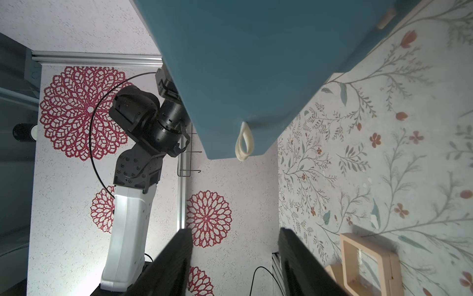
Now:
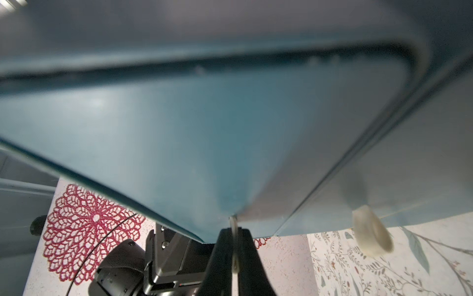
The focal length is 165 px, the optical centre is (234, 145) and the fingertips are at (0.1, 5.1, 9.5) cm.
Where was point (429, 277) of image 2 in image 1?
[345, 108]
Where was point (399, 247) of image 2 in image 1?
[334, 99]
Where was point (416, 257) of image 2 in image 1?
[341, 99]
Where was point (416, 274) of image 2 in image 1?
[338, 111]
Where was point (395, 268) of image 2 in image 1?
[329, 115]
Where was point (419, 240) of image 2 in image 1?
[346, 85]
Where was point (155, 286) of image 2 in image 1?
[167, 91]
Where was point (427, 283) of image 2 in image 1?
[342, 113]
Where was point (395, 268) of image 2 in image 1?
[328, 115]
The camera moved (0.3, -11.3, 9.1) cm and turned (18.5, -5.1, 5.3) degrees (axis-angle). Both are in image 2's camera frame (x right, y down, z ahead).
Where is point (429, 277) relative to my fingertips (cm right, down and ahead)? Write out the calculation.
Match in image 1: (345, 108)
Lens distortion: small, but non-square pixels can throw off triangulation
Estimated depth ≈ 16.9 cm
Right of the camera ≈ 19.9 cm
Down from the camera ≈ 12.6 cm
Offset = (right, down, depth) − fingertips = (19.9, 12.6, 16.9) − (0.1, 5.1, 9.5) = (19.8, 7.5, 7.4) cm
Would closing now pinch that exact spot? no
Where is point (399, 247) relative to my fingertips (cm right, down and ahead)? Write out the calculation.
Match in image 1: (334, 99)
Lens distortion: small, but non-square pixels can throw off triangulation
Estimated depth ≈ 19.9 cm
Right of the camera ≈ 19.9 cm
Down from the camera ≈ 11.5 cm
Offset = (right, down, depth) − fingertips = (19.9, 11.5, 19.9) − (0.1, 5.1, 9.5) = (19.8, 6.4, 10.4) cm
Would closing now pinch that exact spot? no
